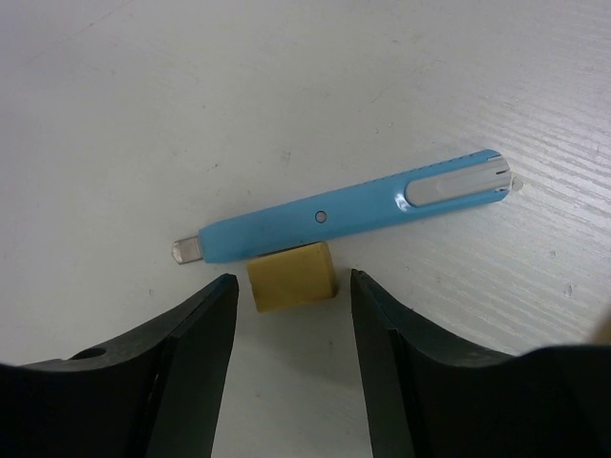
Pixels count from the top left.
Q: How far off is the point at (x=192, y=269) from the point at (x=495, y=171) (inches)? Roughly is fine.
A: My estimate is 5 inches.
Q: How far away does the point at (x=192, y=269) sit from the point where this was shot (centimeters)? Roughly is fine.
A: About 17 centimeters from the camera.
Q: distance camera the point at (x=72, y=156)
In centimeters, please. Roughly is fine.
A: I'd say 19 centimeters.
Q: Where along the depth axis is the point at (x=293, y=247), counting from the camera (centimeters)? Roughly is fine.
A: I'd say 16 centimeters.
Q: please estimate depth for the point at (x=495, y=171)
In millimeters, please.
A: I'd estimate 126 millimeters.
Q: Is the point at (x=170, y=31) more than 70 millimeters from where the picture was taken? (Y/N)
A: Y.
